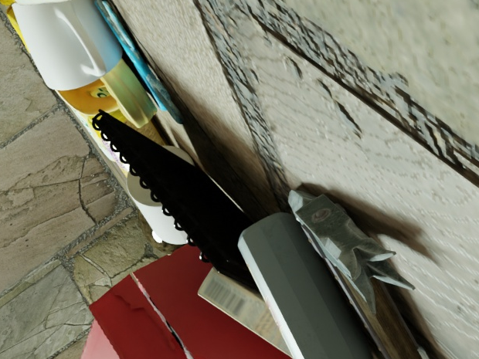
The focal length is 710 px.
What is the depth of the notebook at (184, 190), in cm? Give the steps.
Endpoints: (102, 111), (255, 290)
Physical span ≈ 20.8 cm
Span in pixels = √((255 - 102)² + (290 - 111)²) = 235 px
Distance from the camera = focal length × physical span / span in pixels = 710 × 20.8 / 235 = 62.8 cm
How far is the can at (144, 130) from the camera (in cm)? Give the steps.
Endpoints: (86, 119), (129, 169)
Physical span ≈ 7.9 cm
Span in pixels = √((129 - 86)² + (169 - 119)²) = 66 px
Distance from the camera = focal length × physical span / span in pixels = 710 × 7.9 / 66 = 85.0 cm
